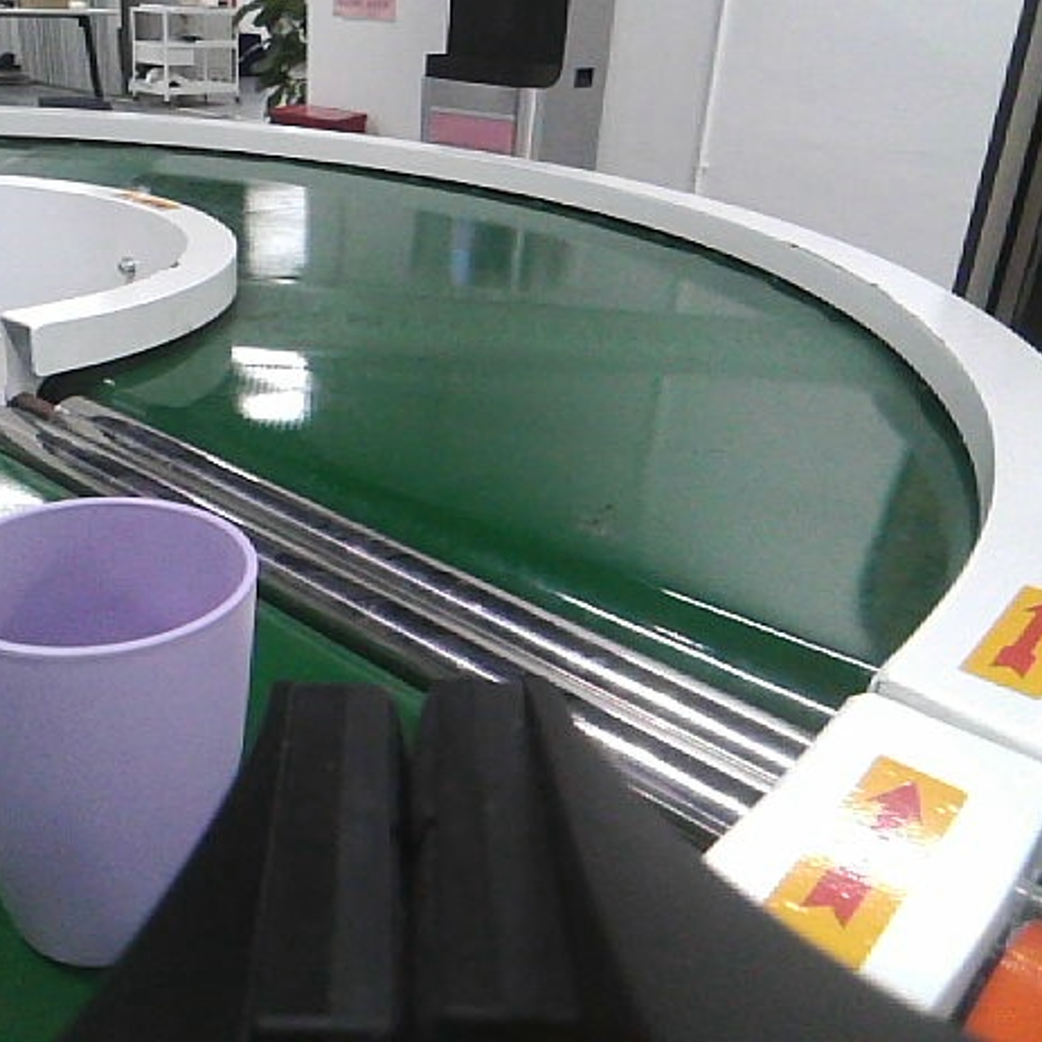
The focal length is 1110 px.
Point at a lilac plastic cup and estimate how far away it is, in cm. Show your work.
Location: (91, 620)
Edge pixels: (90, 500), (90, 964)
Span in pixels = 964 - 500 = 464 px
True span: about 11.8 cm
Distance from the camera = focal length * true span / span in pixels = 1110 * 11.8 / 464 = 28.2 cm
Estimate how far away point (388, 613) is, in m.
0.453
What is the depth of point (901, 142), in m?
2.944
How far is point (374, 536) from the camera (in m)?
0.512
